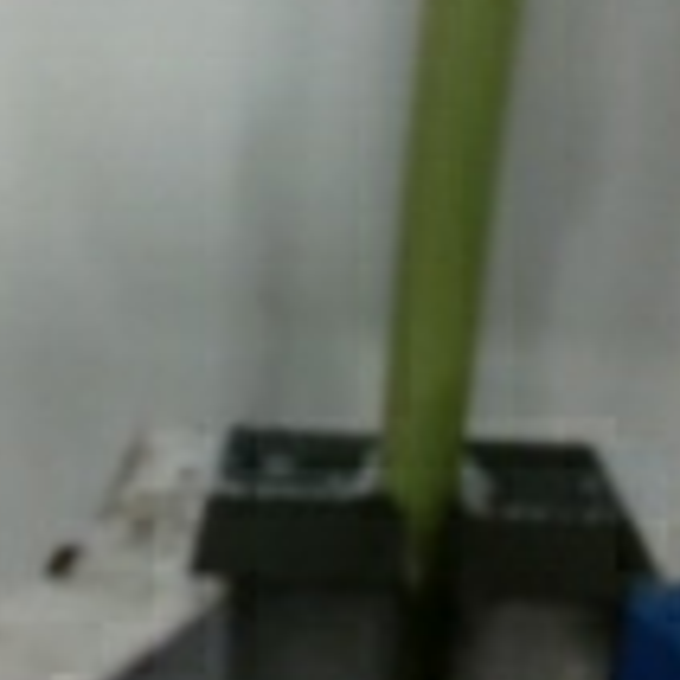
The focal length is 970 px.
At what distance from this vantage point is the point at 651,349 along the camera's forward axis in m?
0.08

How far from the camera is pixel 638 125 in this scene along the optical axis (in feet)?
0.26

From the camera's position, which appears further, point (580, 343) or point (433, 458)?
point (580, 343)

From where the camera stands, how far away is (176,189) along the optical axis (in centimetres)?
8.1

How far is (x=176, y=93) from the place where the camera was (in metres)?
0.08

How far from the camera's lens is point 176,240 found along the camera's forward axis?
0.08m

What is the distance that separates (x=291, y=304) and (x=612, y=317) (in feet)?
0.09

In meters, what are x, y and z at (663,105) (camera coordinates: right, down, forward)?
(0.026, -0.019, 0.078)

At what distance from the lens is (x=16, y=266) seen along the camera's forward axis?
82 mm

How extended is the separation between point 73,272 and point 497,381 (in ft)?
0.12

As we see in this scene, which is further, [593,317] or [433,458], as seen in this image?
[593,317]

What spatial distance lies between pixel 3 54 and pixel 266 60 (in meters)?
0.02

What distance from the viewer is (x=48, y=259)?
82mm

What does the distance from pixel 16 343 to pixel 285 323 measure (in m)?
0.02

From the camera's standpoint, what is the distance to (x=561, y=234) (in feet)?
0.27

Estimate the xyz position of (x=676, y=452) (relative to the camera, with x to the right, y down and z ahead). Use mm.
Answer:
(29, 10, 84)

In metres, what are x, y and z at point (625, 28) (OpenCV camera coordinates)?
(0.022, -0.024, 0.076)

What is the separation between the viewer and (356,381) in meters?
0.08

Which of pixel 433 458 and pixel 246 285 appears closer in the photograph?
pixel 433 458

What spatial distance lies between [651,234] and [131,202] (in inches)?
1.70
